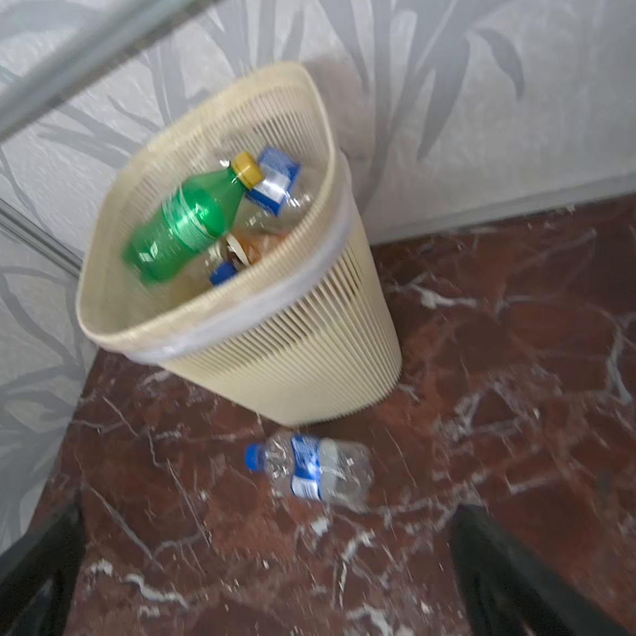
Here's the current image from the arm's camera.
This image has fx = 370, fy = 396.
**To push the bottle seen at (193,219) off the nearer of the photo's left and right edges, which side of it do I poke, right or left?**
right

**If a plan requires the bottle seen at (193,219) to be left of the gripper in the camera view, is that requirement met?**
yes

